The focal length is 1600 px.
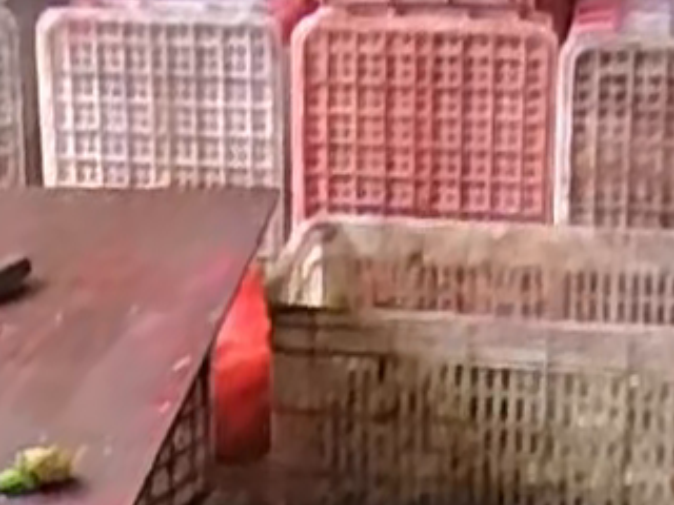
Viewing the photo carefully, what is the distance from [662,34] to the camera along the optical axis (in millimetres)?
1810

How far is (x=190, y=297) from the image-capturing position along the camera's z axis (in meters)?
1.374

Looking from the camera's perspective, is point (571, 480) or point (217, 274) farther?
point (571, 480)

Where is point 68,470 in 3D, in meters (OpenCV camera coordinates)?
(-0.180, 0.147, 1.073)

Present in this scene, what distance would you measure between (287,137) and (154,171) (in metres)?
0.220

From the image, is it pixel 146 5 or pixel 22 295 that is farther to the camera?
pixel 146 5

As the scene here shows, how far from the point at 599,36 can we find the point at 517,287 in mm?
300

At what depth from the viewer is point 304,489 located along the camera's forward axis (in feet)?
5.352

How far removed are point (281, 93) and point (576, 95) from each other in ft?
1.119

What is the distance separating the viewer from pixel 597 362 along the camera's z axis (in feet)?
5.209

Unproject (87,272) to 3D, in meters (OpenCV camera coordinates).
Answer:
(-0.226, 0.018, 1.442)

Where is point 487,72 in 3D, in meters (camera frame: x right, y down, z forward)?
(0.173, -0.208, 1.859)

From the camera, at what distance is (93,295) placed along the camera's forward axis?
1415 mm

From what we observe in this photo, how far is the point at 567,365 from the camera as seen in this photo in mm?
1580

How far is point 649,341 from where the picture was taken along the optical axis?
1.587 metres

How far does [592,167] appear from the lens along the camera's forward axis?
5.996 feet

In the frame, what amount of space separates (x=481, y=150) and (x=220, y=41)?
0.337 m

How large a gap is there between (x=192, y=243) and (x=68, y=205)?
9.14 inches

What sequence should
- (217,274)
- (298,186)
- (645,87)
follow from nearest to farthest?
(217,274) < (645,87) < (298,186)

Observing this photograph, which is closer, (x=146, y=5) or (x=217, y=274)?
(x=217, y=274)

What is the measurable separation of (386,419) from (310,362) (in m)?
0.095

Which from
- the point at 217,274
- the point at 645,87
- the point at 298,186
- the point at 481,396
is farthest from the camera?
the point at 298,186

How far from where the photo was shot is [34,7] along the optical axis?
2032mm
